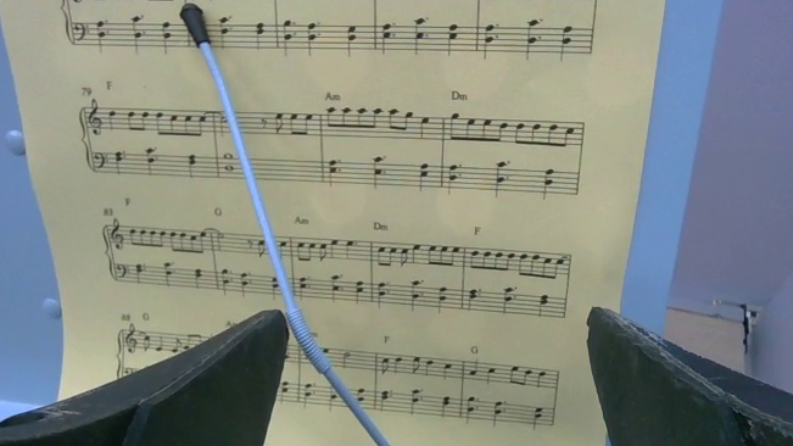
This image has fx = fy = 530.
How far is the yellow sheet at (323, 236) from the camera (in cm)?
19.0
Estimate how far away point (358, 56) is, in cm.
16.2
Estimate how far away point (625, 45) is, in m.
0.153
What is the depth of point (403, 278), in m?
0.179
